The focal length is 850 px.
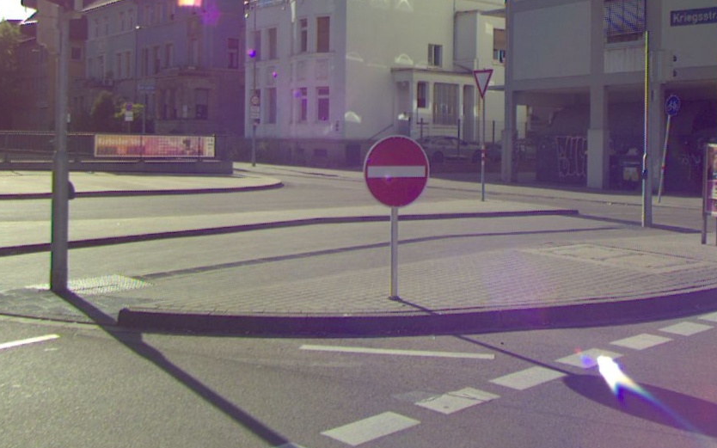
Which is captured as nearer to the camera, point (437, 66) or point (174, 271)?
point (174, 271)

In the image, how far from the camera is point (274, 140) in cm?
4873

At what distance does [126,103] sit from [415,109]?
80.5ft

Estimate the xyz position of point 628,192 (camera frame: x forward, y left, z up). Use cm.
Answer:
(2777, -870, 101)

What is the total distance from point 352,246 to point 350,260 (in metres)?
1.07

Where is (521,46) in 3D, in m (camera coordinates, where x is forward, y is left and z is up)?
(33.76, -6.53, 6.81)

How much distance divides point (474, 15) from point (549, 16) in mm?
16443

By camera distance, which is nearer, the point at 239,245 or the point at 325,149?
the point at 239,245

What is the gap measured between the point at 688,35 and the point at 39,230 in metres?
22.5

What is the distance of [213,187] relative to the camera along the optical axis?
23.7 metres

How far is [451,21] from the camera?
49175mm

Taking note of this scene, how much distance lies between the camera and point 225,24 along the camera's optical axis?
60429 mm

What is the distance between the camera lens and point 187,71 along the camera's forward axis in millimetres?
58842

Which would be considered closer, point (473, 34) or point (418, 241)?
point (418, 241)

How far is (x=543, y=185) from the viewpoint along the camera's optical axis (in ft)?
101

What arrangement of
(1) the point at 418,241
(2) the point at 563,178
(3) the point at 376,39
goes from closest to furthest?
(1) the point at 418,241 < (2) the point at 563,178 < (3) the point at 376,39

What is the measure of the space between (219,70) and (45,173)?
118 ft

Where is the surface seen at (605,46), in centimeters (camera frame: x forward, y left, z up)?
(3032, -885, 615)

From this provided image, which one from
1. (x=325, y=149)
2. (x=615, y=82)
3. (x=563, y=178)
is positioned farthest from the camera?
(x=325, y=149)

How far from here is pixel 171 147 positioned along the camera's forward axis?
32.7 metres

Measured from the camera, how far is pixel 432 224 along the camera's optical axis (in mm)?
13417

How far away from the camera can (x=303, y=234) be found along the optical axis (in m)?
12.1

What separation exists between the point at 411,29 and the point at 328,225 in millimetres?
35883
